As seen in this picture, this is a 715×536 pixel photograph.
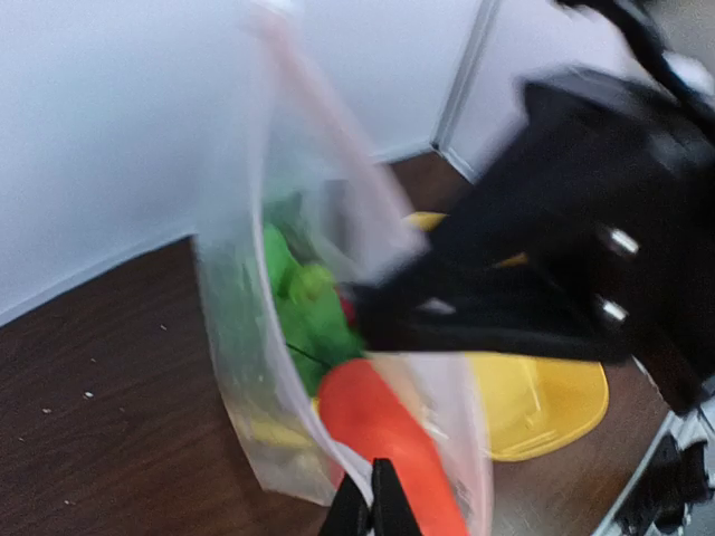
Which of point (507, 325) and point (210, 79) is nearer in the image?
point (507, 325)

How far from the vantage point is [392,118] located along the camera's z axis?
0.66 meters

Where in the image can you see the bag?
(240, 369)

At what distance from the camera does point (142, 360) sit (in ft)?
1.36

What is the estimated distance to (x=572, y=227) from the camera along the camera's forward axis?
0.211 ft

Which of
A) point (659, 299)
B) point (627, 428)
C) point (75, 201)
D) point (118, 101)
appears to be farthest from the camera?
point (627, 428)

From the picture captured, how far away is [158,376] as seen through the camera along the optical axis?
16.03 inches

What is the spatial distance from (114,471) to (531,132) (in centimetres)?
49.0

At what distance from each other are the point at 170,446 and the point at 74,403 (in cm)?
14.9

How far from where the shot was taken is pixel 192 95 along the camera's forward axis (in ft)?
1.32

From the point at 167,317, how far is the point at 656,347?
51.0 centimetres

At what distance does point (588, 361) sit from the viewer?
3.55 inches

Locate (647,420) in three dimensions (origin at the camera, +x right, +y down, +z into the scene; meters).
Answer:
(0.466, 0.234, 0.474)

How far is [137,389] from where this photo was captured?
0.39 metres

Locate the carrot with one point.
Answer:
(385, 424)

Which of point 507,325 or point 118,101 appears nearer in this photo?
point 507,325

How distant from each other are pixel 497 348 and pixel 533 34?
2.151ft

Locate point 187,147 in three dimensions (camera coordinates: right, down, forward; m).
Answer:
(-0.246, -0.180, 0.453)

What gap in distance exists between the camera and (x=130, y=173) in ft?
1.39
